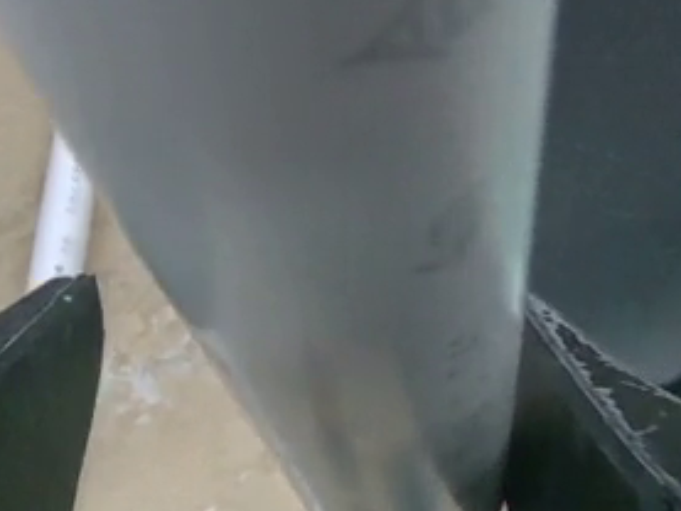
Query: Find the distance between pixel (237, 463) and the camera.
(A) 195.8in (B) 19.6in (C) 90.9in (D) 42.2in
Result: B
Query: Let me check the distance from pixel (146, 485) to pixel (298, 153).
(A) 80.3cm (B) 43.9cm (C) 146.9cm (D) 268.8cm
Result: B
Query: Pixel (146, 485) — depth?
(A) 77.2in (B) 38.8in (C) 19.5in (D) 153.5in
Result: C
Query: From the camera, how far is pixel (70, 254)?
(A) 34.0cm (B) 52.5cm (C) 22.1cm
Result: B
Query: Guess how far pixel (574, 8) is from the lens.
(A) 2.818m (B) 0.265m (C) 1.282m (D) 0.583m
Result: D
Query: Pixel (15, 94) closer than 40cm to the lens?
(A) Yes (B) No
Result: B
